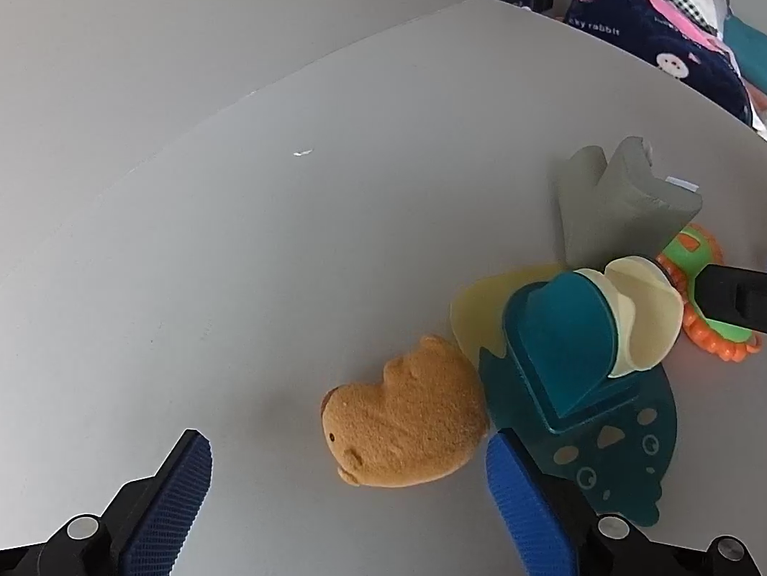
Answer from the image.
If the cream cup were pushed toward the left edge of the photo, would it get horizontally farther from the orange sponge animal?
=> No.
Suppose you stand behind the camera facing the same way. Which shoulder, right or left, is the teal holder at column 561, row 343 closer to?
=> Right.
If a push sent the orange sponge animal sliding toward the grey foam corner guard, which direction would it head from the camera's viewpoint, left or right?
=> Right.
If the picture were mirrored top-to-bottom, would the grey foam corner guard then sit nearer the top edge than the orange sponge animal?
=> No.
